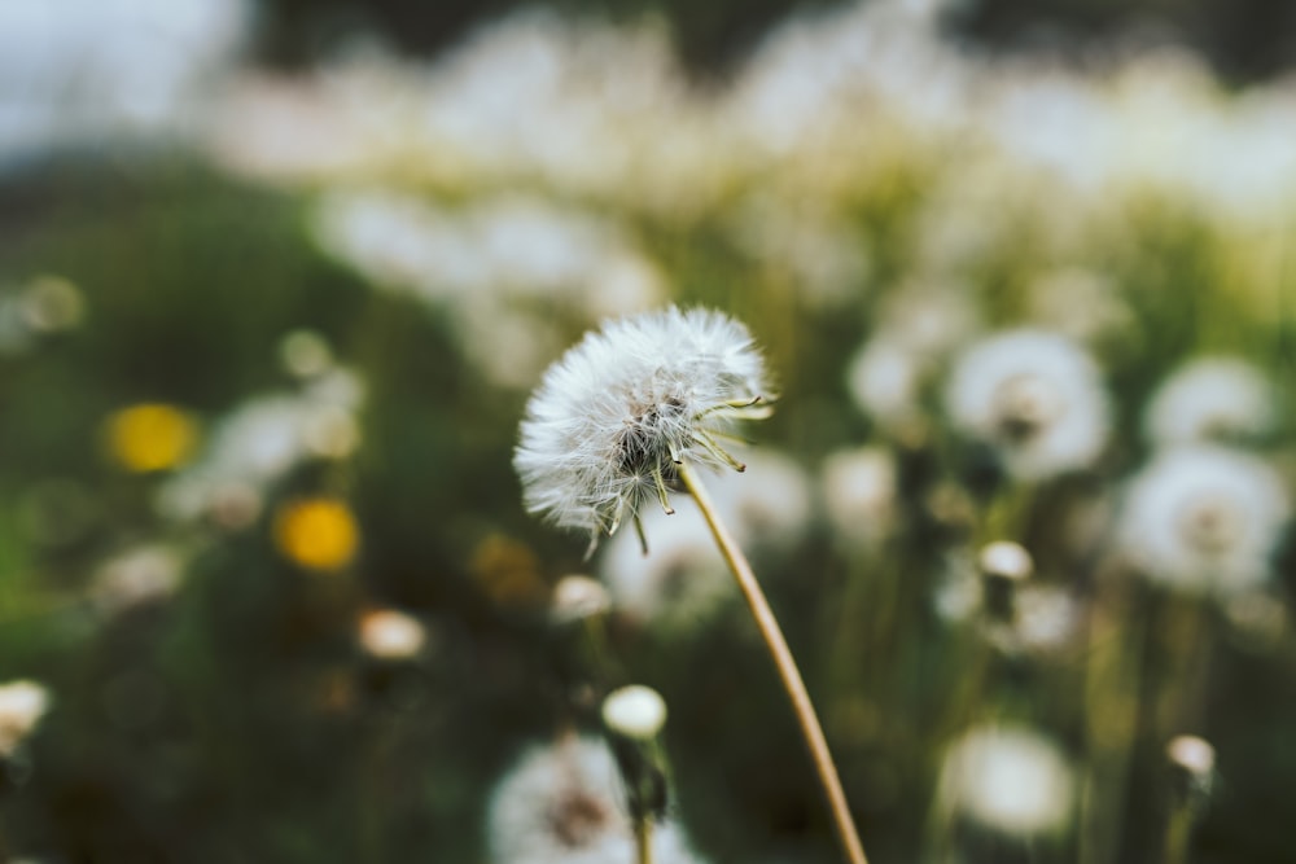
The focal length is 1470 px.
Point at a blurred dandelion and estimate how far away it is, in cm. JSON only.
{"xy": [1030, 402], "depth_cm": 36.3}
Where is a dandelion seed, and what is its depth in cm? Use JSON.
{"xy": [635, 416], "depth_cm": 23.6}
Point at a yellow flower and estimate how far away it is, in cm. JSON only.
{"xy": [150, 437], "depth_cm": 54.1}
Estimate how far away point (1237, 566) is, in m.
0.376
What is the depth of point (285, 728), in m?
0.412
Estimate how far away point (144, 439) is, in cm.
54.0
